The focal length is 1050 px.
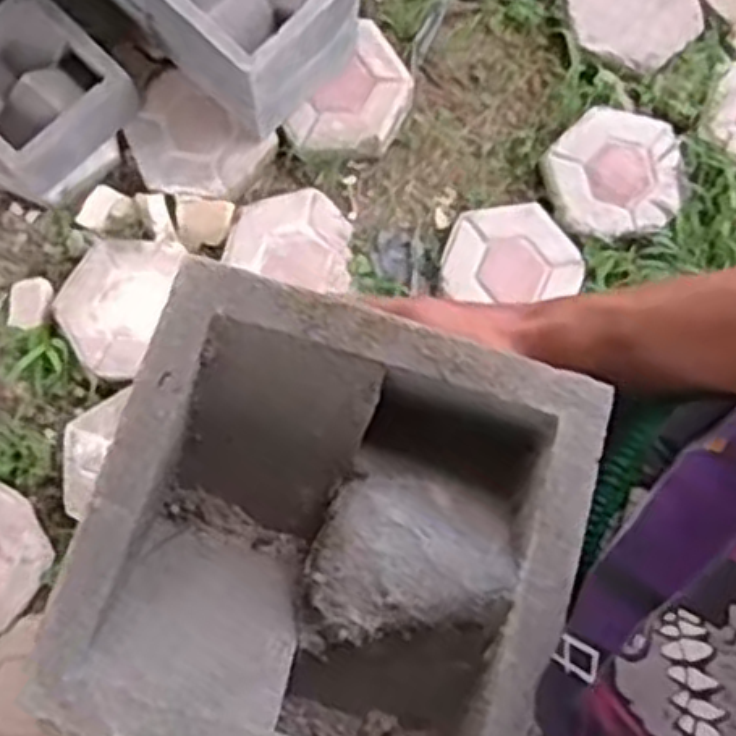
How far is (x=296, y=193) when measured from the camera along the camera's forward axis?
57.87 inches

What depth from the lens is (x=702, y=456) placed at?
379 millimetres

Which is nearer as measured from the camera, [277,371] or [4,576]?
[277,371]

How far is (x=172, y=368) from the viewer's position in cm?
44.2

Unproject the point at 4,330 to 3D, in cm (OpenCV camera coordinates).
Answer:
(-49.4, -5.1, 143.9)

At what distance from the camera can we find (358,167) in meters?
1.528

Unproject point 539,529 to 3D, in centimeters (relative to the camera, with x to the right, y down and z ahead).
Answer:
(7.1, 6.7, 43.6)

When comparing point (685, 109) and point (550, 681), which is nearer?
point (550, 681)

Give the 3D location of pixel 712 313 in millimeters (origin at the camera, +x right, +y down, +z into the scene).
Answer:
(150, -24, 455)

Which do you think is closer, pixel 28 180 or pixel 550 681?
pixel 550 681

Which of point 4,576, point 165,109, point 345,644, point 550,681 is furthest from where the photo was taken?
point 165,109

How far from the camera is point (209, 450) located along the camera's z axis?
0.473 m

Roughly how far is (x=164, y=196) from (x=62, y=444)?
0.366m

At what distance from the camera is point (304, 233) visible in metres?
1.460

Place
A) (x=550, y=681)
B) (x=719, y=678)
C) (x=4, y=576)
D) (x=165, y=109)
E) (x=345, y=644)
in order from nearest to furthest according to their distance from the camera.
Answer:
(x=719, y=678) < (x=550, y=681) < (x=345, y=644) < (x=4, y=576) < (x=165, y=109)

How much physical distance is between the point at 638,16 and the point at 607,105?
140 mm

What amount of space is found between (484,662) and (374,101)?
3.869 feet

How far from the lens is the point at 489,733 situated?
0.409m

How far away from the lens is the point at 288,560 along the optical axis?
48.0cm

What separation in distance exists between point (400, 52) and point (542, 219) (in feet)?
1.079

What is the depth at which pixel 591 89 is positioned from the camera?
1.547 m

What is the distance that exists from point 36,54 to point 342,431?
112.0 centimetres

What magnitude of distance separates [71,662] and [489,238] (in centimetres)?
115.1
